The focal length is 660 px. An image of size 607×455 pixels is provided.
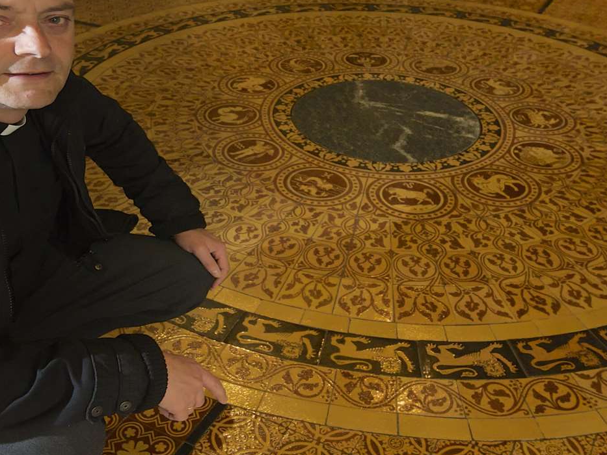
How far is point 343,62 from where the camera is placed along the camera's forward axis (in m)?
3.47

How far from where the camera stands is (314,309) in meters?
2.04

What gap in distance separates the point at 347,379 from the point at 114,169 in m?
0.84

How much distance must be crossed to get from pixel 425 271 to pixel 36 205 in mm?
1321

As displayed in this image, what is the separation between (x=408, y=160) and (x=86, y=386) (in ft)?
6.27

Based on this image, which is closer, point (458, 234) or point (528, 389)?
point (528, 389)

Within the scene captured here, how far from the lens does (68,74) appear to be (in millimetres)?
1215

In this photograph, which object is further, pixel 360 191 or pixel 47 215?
pixel 360 191

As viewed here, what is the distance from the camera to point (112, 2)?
13.0ft

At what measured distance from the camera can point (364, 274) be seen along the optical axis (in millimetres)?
2185

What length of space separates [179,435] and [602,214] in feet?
5.67

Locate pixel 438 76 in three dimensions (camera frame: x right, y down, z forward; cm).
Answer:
(68, -77, 339)

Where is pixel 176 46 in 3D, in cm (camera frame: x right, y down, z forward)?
(-69, -99, 349)

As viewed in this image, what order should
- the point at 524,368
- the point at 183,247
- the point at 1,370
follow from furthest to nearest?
the point at 524,368
the point at 183,247
the point at 1,370

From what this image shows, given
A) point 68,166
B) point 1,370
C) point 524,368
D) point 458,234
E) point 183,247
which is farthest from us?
point 458,234

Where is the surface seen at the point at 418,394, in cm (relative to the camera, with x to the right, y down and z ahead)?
(30, 44, 182)

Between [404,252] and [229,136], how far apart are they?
3.16ft

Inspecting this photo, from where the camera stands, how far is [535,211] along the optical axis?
250cm

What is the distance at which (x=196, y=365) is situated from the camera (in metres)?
1.28

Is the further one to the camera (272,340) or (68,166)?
(272,340)

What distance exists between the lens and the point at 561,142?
2936 mm

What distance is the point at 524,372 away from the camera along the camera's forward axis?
1910 mm

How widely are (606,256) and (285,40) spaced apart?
2.08m
